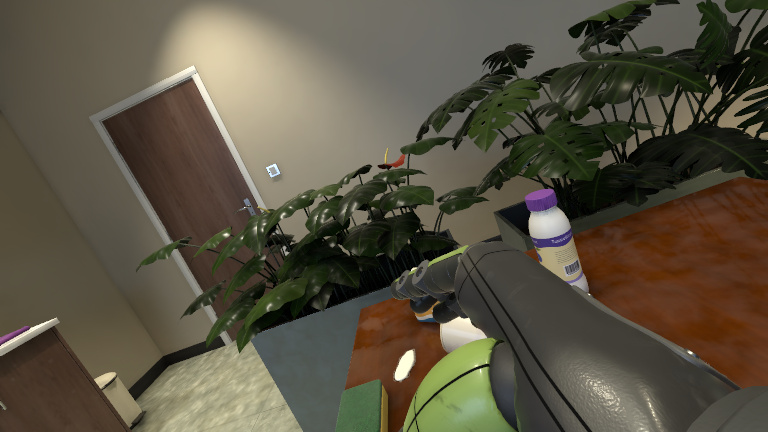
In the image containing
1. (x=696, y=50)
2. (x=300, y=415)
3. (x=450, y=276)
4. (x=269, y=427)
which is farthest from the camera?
(x=269, y=427)

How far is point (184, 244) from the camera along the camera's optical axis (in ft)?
3.824

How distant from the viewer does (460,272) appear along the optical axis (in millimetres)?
130

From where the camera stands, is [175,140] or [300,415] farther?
[175,140]

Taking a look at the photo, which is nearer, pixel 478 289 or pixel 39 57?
pixel 478 289

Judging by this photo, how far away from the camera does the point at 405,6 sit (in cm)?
214.0

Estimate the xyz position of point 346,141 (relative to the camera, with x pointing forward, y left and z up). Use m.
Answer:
(2.376, 0.271, 0.538)

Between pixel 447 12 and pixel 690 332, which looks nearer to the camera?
pixel 690 332

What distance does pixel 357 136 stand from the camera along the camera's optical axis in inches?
93.06

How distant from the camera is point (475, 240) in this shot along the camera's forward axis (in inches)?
99.60

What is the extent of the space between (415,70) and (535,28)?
81.3cm

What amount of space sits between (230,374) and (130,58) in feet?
7.630

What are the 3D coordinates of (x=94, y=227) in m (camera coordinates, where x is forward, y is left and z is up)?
(2.626, 2.312, -0.092)

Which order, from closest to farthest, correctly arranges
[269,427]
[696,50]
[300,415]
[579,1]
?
1. [696,50]
2. [300,415]
3. [269,427]
4. [579,1]

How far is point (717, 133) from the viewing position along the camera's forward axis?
0.767m

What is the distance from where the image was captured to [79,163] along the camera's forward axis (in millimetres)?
2495

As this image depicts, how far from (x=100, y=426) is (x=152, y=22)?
2.487 m

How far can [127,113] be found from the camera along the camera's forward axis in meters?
2.387

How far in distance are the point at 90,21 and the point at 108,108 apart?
56.5 cm

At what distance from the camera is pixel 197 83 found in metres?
2.301

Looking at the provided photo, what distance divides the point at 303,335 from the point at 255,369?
1473mm

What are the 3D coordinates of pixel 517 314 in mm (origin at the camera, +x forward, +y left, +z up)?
(92, -37, -27)

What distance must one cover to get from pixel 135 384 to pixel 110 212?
137.1 centimetres
